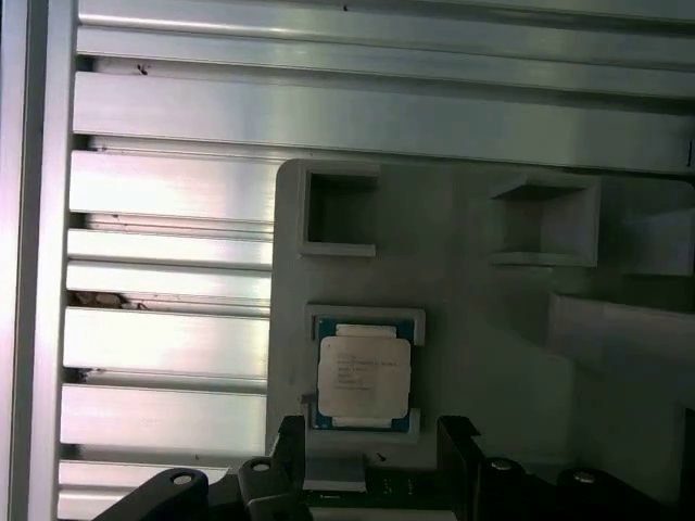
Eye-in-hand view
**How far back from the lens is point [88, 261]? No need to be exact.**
0.22 m

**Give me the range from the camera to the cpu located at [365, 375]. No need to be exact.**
0.20 m

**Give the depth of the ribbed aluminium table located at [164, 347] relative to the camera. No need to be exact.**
0.22 m

